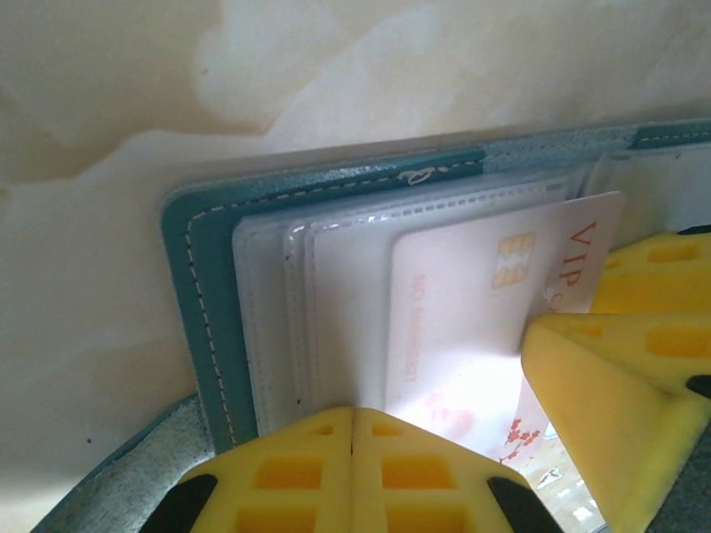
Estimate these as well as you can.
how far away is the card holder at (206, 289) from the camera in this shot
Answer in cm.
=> Close to 6.9 cm.
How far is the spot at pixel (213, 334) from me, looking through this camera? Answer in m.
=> Roughly 0.073 m.
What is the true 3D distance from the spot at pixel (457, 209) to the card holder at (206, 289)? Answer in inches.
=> They're about 1.8 in apart.
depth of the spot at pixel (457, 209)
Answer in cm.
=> Roughly 7.7 cm.
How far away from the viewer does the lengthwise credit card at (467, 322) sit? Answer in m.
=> About 0.091 m from the camera.
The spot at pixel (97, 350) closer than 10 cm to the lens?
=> Yes.
